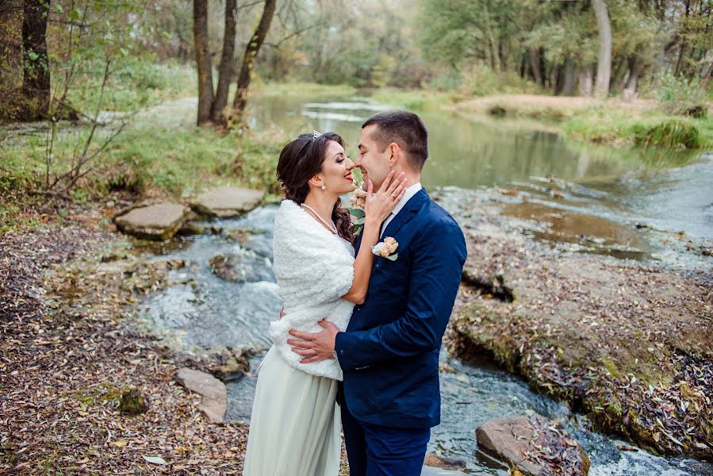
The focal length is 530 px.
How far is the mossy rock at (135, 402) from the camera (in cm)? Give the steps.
Edge pixels: (118, 405), (148, 405)
True size ≈ 21.5 cm
Apparent size = 148 - 118 = 30 px
Distance = focal length * true size / apparent size = 530 * 21.5 / 30 = 379.8 cm
